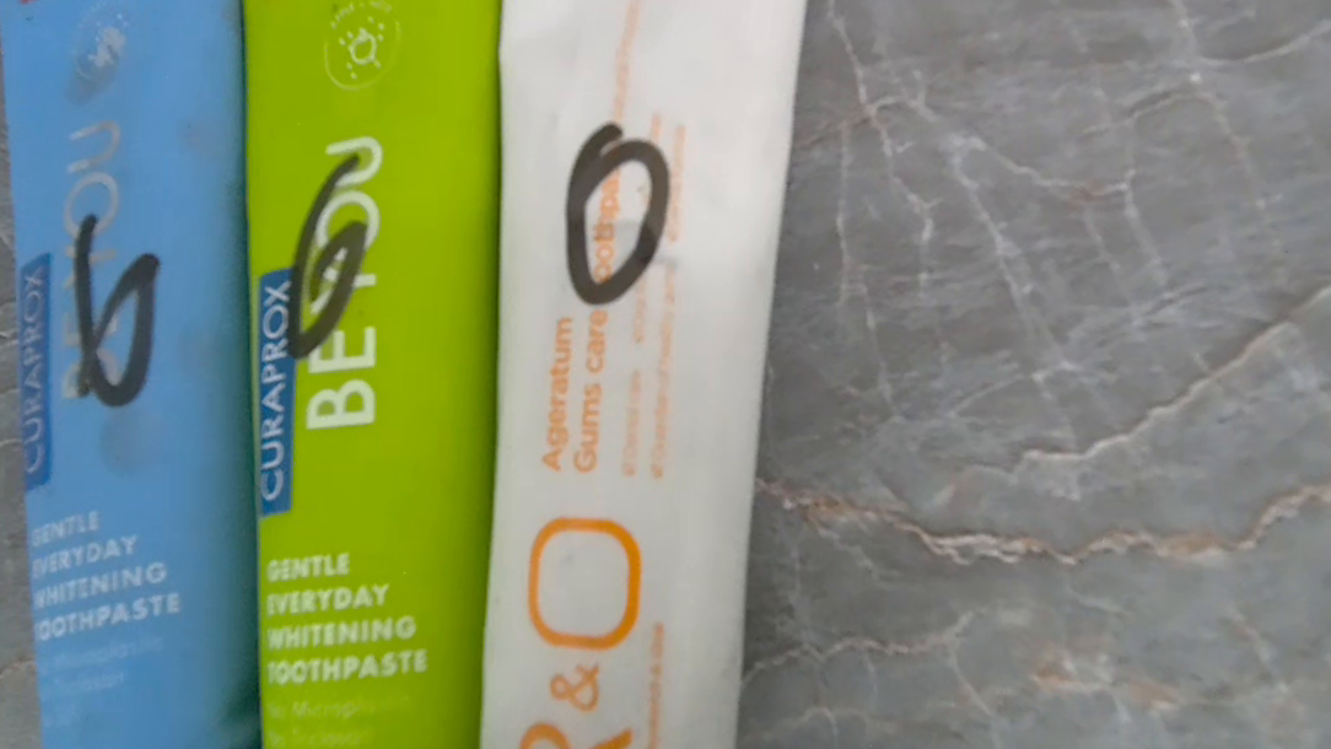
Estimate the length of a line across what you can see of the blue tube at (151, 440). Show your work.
Real size ≈ 3.3 cm
Opposite edges: (21, 448), (242, 436)
Apparent size = √((242 − 21)² + (448 − 436)²) = 221 px
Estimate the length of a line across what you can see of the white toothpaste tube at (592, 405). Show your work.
Real size ≈ 3.2 cm
Opposite edges: (499, 403), (759, 410)
Apparent size = √((759 − 499)² + (410 − 403)²) = 260 px
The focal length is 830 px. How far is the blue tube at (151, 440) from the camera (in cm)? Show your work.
Distance = focal length × real size ÷ apparent size = 830 × 3.3 ÷ 221 = 12.4 cm
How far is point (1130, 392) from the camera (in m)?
0.117
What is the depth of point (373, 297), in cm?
11.4
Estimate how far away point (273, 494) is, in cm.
11.1
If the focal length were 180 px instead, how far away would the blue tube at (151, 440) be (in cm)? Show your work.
Distance = focal length × real size ÷ apparent size = 180 × 3.3 ÷ 221 = 2.7 cm
